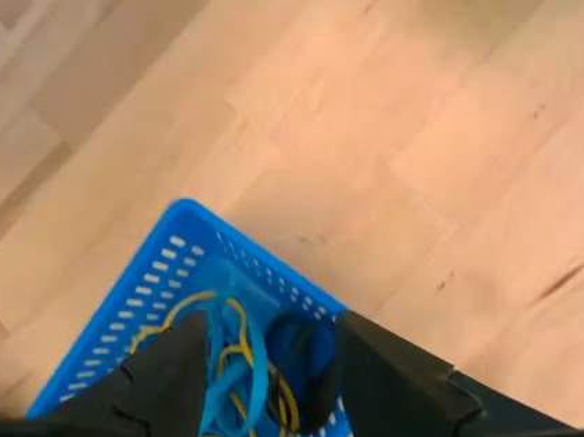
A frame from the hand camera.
The image puts the half-hidden blue basket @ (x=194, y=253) at a depth of 23 centimetres.
To center on the half-hidden blue basket, the arm must translate left.
